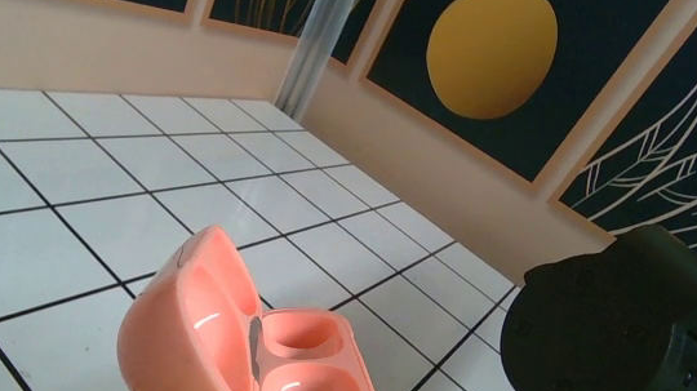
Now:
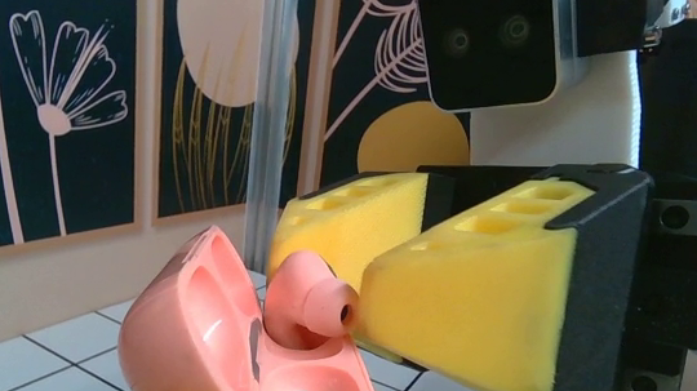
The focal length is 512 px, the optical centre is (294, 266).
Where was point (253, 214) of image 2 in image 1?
[303, 52]
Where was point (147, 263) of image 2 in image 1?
[184, 64]
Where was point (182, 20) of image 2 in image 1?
out of view
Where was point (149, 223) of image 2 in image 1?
[198, 20]
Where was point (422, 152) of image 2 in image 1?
[501, 44]
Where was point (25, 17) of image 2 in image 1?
out of view
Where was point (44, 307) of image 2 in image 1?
[71, 70]
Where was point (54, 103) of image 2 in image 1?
out of view
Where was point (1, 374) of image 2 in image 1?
[17, 121]
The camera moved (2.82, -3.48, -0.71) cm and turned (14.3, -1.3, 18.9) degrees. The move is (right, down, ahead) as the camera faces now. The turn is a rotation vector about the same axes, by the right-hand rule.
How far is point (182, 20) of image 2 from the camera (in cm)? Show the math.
In image 1: out of view, so can't triangulate
Depth by eye ≈ 68.2 cm
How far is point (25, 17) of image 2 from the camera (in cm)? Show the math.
In image 1: out of view, so can't triangulate
Depth by eye ≈ 51.2 cm
